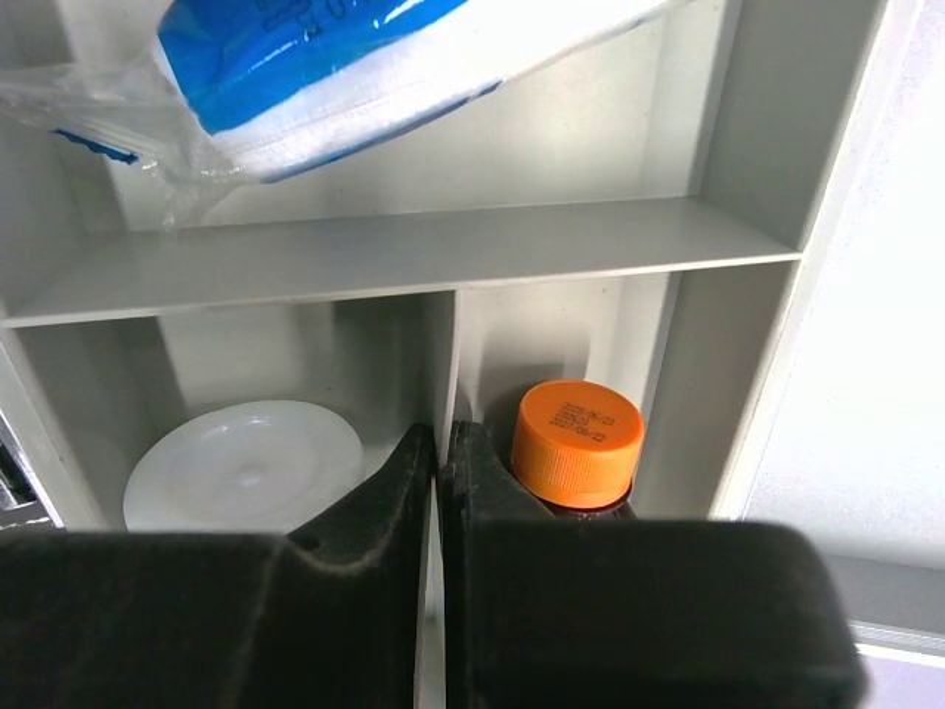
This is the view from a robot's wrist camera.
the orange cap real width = 28 millimetres
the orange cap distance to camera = 133 millimetres
